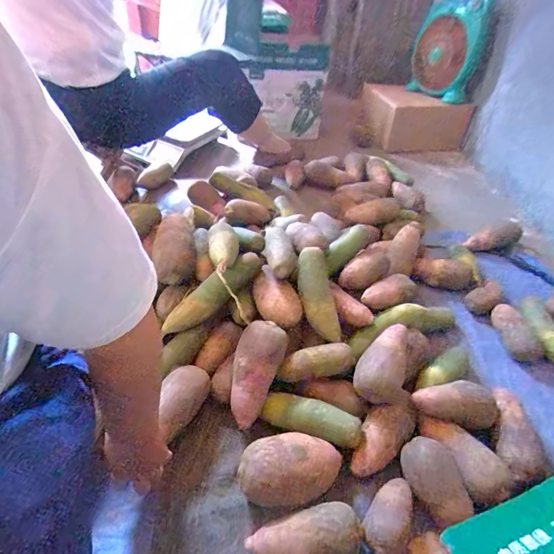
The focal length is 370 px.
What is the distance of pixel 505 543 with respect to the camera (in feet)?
1.49

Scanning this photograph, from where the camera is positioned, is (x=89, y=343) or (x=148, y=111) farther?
(x=148, y=111)

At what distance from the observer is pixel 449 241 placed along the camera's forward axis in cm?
107.2

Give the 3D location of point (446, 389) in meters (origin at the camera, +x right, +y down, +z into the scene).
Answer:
(0.281, 0.186, 0.620)

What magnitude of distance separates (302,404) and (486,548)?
0.30 metres

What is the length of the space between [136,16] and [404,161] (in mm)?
1240

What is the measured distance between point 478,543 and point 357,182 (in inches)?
39.90

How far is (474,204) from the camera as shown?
1.25 meters

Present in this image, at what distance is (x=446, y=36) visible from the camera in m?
1.14

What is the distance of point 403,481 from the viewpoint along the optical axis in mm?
561

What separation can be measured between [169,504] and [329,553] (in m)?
0.24

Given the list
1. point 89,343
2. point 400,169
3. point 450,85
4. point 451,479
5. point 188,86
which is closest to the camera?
point 89,343

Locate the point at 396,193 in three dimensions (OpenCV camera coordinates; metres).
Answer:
(0.392, -0.275, 1.225)

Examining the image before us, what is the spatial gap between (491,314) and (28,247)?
888 mm

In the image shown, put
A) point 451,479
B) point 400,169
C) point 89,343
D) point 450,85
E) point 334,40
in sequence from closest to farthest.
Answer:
point 89,343
point 451,479
point 334,40
point 400,169
point 450,85

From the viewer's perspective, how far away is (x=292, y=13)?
120.6cm

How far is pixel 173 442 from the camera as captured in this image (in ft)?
1.99

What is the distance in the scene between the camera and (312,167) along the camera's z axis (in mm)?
1237

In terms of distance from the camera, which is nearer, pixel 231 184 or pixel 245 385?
pixel 245 385

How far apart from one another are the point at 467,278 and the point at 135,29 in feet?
5.38

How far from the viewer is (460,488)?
1.780 feet

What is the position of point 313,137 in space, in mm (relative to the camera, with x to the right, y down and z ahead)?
(160, -616, 1648)

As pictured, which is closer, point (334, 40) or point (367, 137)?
point (334, 40)
